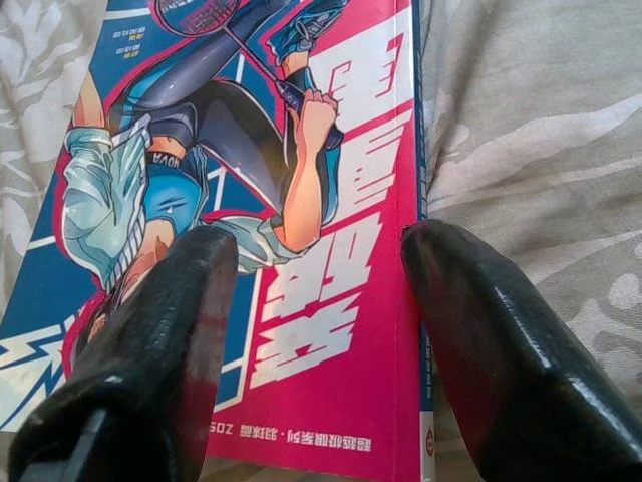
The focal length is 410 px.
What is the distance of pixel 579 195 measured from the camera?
0.110m

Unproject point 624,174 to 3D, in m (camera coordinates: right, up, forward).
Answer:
(0.084, 0.017, 0.108)

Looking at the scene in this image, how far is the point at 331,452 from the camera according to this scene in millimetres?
102

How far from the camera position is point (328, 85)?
14.9 centimetres

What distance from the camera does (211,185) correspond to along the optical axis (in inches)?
5.81

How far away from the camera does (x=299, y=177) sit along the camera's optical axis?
137 mm

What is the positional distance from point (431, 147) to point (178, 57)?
4.81 inches

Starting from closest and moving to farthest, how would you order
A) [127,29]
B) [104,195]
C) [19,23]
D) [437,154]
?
1. [437,154]
2. [104,195]
3. [127,29]
4. [19,23]

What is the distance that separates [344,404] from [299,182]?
0.233 feet

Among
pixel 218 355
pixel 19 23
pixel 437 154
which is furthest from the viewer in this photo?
pixel 19 23

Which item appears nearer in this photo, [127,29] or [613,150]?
[613,150]

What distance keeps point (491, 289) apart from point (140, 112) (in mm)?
160

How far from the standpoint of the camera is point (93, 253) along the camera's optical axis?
0.492 ft

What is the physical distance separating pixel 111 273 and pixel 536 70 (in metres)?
0.160

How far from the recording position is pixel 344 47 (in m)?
0.153

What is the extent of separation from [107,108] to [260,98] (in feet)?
0.236

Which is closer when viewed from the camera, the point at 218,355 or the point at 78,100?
the point at 218,355

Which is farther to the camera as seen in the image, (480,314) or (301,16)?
(301,16)

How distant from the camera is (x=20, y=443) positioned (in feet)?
0.171

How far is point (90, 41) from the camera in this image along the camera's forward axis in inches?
8.67

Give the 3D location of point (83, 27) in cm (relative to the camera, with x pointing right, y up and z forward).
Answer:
(-13.1, 11.9, 22.7)

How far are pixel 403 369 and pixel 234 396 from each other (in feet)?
0.162

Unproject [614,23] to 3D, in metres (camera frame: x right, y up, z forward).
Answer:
(0.095, 0.067, 0.125)
